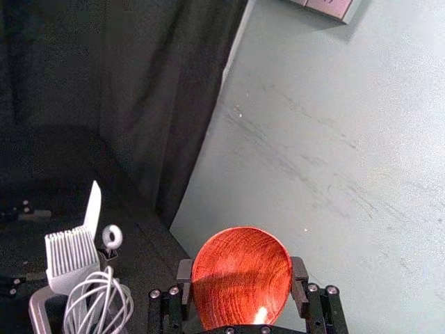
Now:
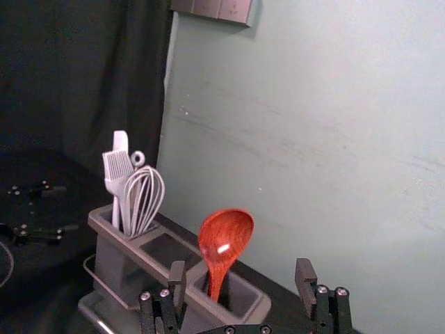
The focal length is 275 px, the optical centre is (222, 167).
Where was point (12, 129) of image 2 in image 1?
[47, 102]
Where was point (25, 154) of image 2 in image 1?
[57, 129]
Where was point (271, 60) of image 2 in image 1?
[365, 75]
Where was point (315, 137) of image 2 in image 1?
[398, 193]
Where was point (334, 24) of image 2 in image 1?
out of view
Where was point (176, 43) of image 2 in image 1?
[247, 28]
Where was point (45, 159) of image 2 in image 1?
[75, 139]
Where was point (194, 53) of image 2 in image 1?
[265, 45]
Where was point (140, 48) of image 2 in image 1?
[203, 28]
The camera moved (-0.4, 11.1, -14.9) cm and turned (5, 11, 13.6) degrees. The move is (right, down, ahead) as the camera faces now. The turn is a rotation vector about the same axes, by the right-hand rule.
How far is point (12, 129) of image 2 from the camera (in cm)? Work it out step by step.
In image 1: (47, 102)
Lens distortion: small
With the camera's turn undone = (47, 102) rotated by (-5, -11, -13.6) degrees = (-45, 174)
Parallax in x = -45 - 12 = -57 px
Pixels from centre = -45 - 222 = -267 px
Depth = (focal length · move right - pixels from centre · move ahead) / parallax = (275 · (-0.4) - (-267) · (-14.9)) / (-57) = (-110 - 3978.3) / (-57) = -4088.3 / (-57) = 71.7 cm
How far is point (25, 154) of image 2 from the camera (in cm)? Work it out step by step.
In image 1: (57, 129)
Lens distortion: small
With the camera's turn undone = (57, 129) rotated by (-5, -11, -13.6) degrees = (-27, 202)
Parallax in x = -27 - 25 = -52 px
Pixels from centre = -27 - 222 = -249 px
Depth = (focal length · move right - pixels from centre · move ahead) / parallax = (275 · (-0.4) - (-249) · (-14.9)) / (-52) = (-110 - 3710.1) / (-52) = -3820.1 / (-52) = 73.5 cm
